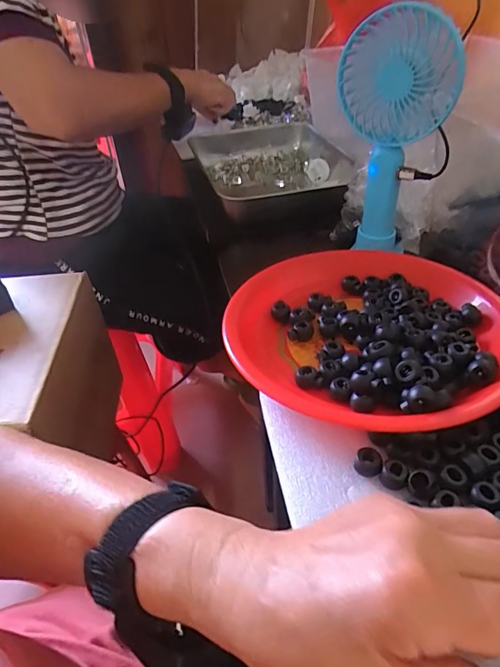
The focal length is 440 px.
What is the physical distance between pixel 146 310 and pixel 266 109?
450mm

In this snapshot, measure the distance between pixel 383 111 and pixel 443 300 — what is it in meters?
0.179

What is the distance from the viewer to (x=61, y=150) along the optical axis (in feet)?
2.264

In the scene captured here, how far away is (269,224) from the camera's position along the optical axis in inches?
21.30

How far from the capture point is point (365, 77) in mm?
385

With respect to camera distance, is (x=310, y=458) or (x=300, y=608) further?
(x=310, y=458)

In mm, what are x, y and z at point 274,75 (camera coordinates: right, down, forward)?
(54, -572, 974)

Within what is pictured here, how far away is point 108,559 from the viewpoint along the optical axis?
0.703 feet

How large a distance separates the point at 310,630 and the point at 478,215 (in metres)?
0.481

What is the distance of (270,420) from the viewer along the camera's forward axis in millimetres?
308

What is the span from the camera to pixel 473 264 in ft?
1.349

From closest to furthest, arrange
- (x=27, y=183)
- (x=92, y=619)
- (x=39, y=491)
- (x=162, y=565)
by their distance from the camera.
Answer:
(x=162, y=565) → (x=39, y=491) → (x=92, y=619) → (x=27, y=183)

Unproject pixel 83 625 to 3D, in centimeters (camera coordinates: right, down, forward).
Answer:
(-13.2, 23.2, 35.0)

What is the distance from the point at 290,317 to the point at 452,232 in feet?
0.724

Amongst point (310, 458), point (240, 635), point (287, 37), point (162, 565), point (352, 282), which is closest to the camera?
point (240, 635)

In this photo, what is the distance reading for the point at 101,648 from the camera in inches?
13.09

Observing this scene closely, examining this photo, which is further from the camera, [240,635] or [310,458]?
[310,458]

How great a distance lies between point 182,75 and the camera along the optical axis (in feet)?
2.267

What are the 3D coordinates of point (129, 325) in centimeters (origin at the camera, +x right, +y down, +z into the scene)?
(-22.0, -1.6, 81.1)

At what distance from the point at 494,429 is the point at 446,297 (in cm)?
14.7

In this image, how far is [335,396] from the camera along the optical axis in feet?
1.028

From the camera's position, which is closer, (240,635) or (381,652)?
(381,652)

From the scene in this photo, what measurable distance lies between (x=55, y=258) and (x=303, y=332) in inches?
22.47
